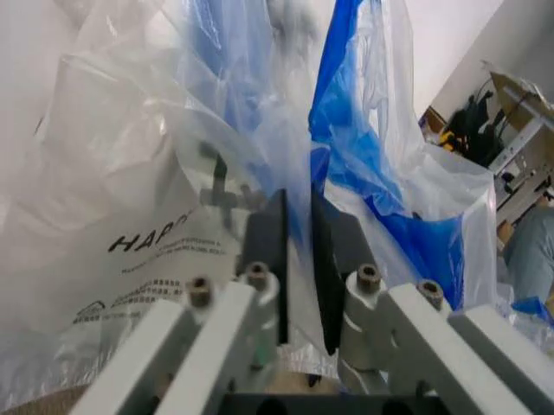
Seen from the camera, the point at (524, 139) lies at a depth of 50.4 inches.
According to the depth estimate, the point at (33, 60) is 7.5 inches from the camera.
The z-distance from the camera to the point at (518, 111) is 54.7 inches.
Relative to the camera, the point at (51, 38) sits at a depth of 7.4 inches.
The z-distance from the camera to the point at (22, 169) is 8.6 inches.
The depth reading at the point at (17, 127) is 8.1 inches.
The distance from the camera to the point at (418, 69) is 18.6 inches.
